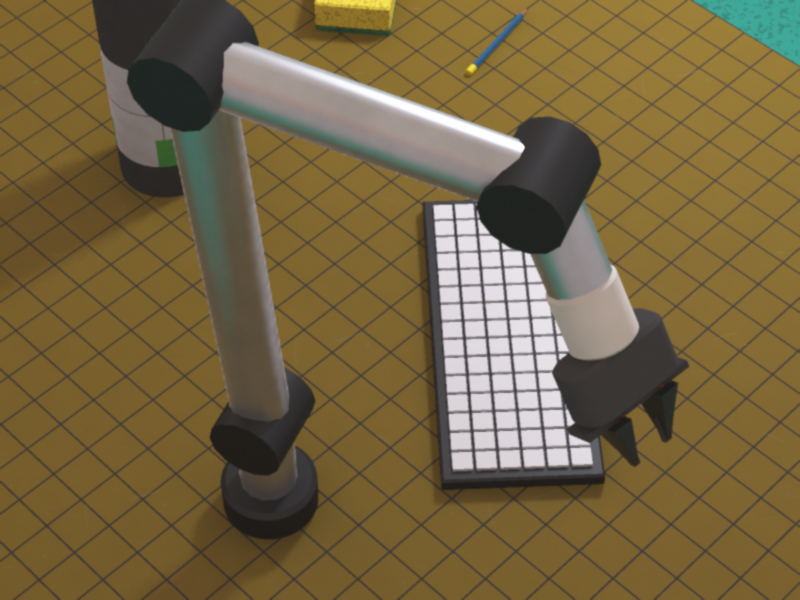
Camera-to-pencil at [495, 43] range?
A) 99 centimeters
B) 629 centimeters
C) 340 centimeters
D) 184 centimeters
D
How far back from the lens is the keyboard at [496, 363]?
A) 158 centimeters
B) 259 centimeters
A
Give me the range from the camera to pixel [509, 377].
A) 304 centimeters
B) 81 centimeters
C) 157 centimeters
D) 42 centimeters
C
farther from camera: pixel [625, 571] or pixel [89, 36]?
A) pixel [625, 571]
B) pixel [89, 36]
B
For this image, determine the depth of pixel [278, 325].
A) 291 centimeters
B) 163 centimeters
B
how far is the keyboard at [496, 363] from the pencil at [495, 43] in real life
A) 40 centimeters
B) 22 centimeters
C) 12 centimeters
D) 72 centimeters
A
